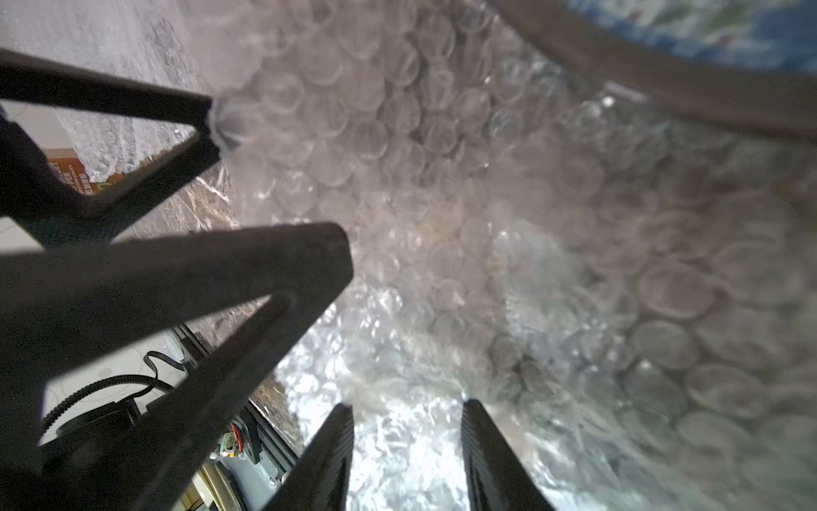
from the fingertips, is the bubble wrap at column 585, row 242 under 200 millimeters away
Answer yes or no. yes
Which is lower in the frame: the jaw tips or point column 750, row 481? point column 750, row 481
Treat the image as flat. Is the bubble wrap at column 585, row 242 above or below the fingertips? above
